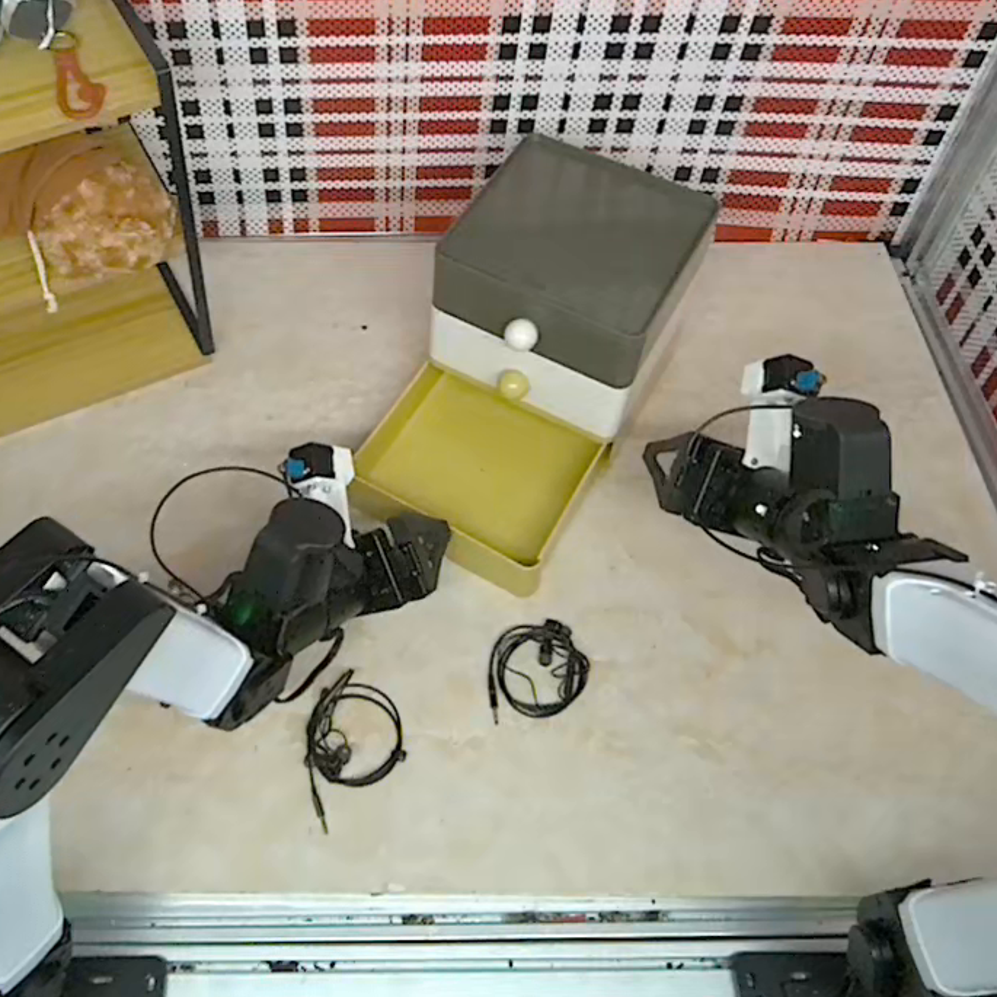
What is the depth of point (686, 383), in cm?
111.7
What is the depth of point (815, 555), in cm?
70.6
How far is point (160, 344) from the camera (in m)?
1.137
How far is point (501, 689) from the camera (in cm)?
90.0
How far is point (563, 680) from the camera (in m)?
0.905
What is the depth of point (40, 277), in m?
0.957
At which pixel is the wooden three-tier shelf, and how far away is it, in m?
(9, 253), 0.968 m
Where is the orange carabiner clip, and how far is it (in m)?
(92, 101), 0.868 m
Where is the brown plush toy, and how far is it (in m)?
(90, 207), 0.899 m
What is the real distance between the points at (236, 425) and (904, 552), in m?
0.631
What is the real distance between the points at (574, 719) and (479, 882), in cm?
15.4
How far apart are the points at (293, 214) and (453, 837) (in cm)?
71.9
